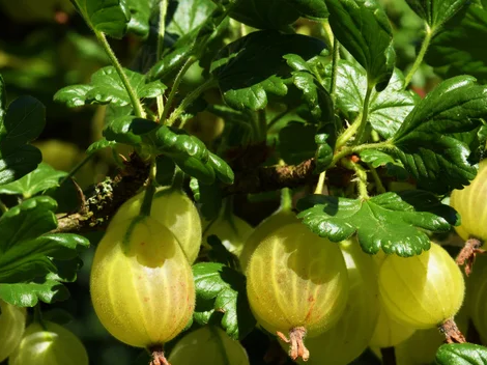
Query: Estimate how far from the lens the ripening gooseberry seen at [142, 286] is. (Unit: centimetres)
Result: 21.8 centimetres
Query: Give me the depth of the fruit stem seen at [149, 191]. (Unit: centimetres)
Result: 23.1 centimetres
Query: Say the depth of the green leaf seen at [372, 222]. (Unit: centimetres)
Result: 22.3 centimetres
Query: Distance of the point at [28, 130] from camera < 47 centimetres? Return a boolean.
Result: true
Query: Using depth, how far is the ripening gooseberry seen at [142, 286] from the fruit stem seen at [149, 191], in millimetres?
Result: 21 millimetres
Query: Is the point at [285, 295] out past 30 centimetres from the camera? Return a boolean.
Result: false
